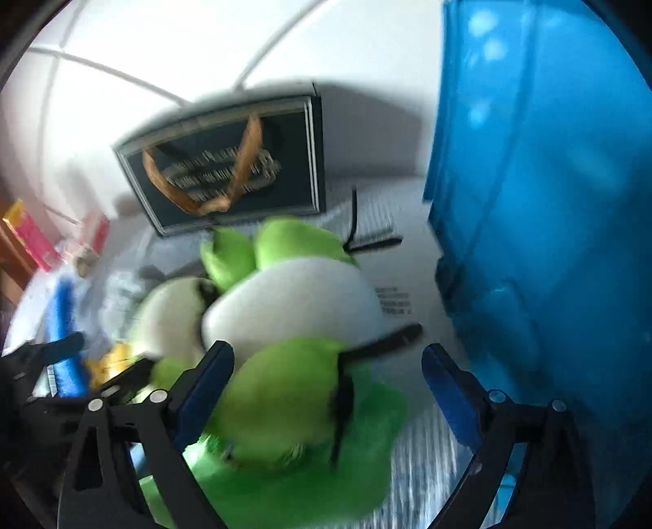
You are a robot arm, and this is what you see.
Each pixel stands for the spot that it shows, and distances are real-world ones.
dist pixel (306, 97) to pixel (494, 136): 20.1 centimeters
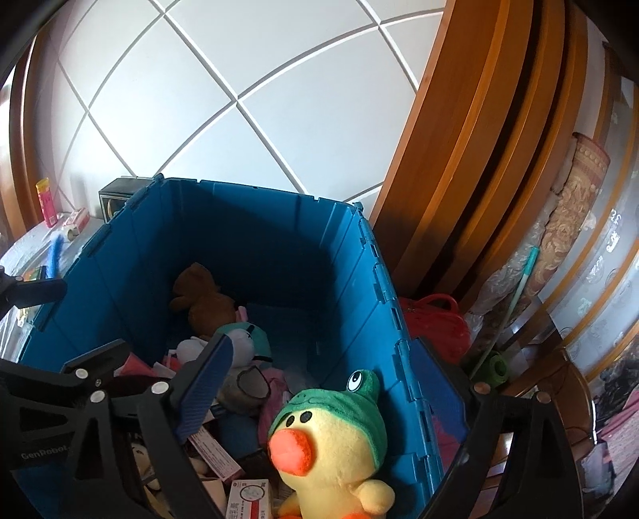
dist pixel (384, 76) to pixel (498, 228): 54.2 centimeters
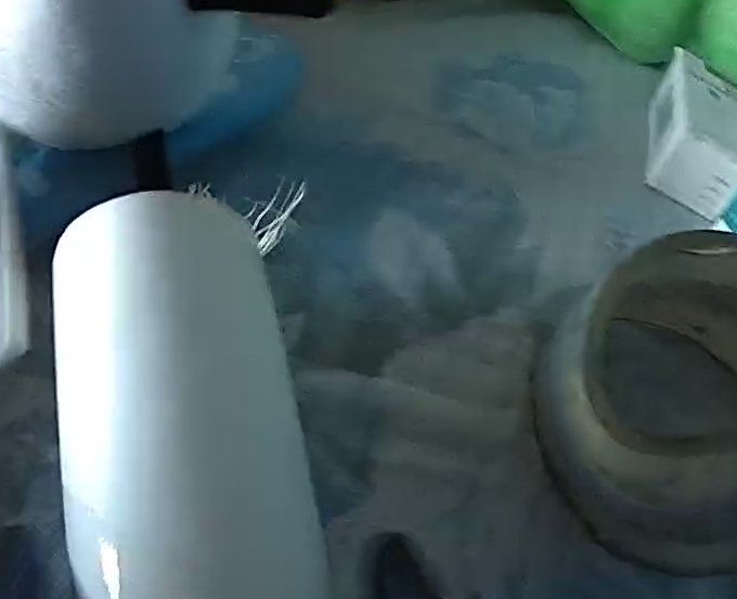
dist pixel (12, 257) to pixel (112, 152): 4.3 centimeters
